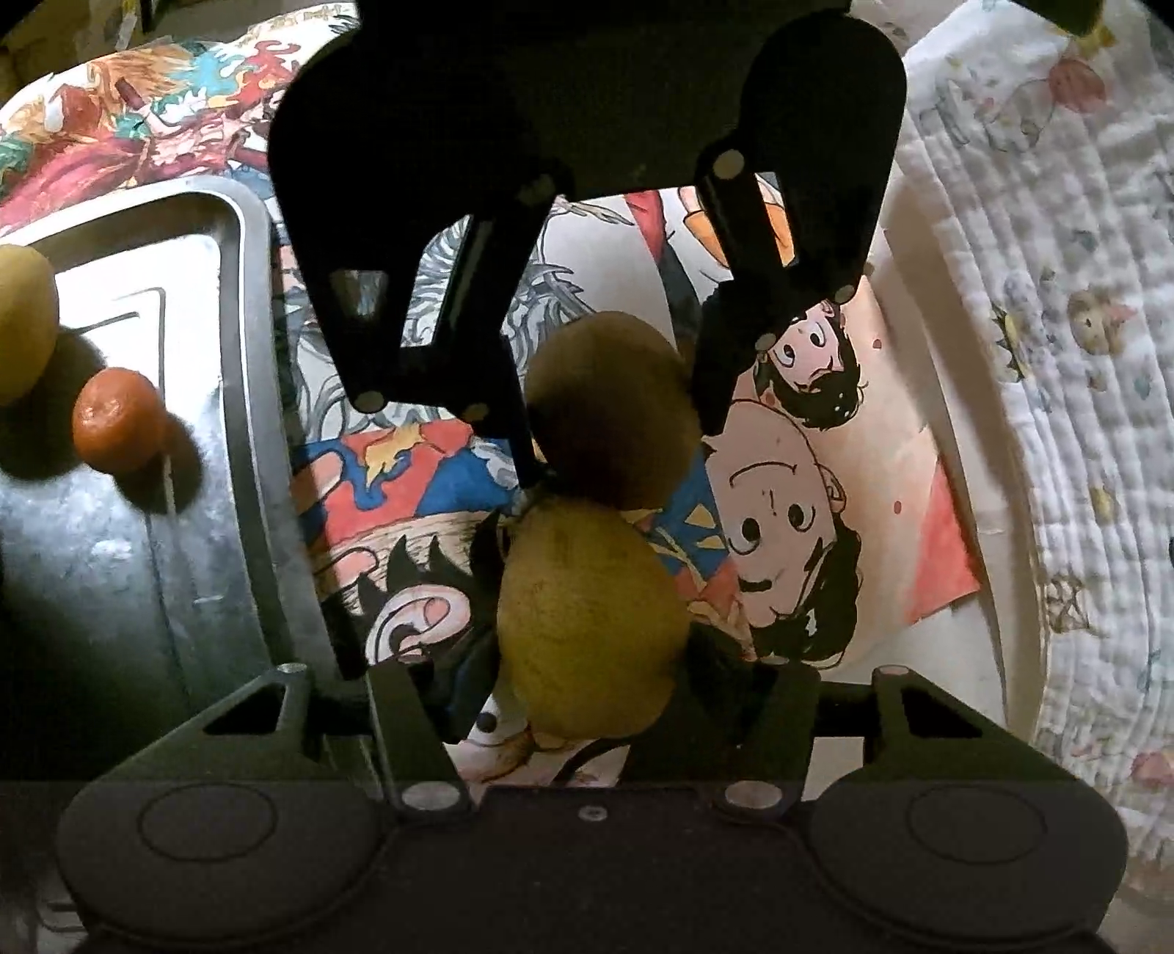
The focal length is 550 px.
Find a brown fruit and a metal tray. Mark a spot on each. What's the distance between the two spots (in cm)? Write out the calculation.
Brown fruit: pixel (613, 412), depth ≈ 15.5 cm
Metal tray: pixel (250, 441), depth ≈ 14.0 cm
Gap in the image plane ≈ 10.8 cm
Depth gap = 15.5 - 14.0 = 1.5 cm
Straight-line distance = √(gap in the image plane² + depth gap²) = √(10.8² + 1.5²) = 10.9 cm
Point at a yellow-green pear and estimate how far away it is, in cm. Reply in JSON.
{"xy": [595, 617], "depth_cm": 11.8}
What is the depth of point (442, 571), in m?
0.17
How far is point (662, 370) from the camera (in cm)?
16.0
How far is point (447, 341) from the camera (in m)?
0.12
